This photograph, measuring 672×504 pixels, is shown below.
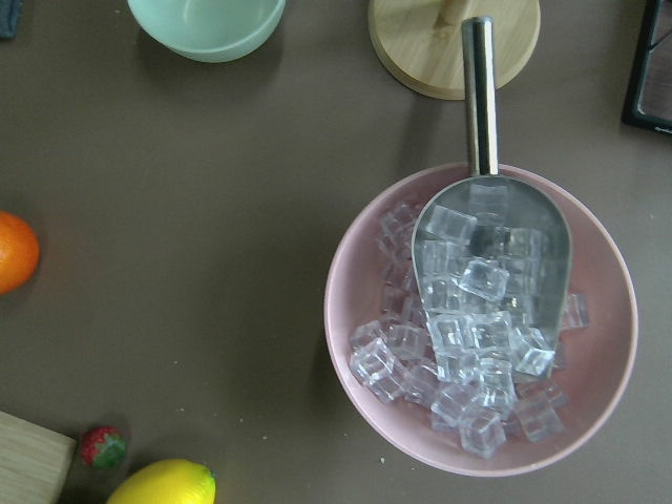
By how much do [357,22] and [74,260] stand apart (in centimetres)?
33.1

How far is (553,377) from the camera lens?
0.357 m

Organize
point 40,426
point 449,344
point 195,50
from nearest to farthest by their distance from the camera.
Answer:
point 449,344
point 195,50
point 40,426

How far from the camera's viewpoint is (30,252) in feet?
1.341

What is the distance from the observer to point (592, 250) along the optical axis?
1.080 ft

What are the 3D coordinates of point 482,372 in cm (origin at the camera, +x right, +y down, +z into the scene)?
(9.5, 8.0, 31.7)

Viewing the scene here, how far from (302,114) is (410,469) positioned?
314 millimetres

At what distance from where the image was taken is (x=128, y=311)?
0.420 meters

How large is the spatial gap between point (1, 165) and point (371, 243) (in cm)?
34.8

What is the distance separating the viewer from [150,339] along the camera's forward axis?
41.6 cm

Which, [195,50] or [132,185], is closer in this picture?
[195,50]

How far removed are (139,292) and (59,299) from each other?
7.1 cm

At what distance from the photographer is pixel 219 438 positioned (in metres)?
0.404

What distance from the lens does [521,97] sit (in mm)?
425

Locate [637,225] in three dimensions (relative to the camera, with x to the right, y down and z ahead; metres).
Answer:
(0.253, -0.021, 0.408)

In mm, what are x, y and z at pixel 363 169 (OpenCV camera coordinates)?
(23, -71, 424)

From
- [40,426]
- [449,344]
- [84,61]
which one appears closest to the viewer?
[449,344]

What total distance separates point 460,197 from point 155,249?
0.866 feet

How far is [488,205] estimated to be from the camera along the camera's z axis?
0.325 metres

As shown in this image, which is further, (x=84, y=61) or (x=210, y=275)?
(x=84, y=61)

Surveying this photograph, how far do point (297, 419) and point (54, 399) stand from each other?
21.0 cm

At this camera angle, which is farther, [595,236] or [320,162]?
[320,162]

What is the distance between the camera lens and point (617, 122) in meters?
0.419
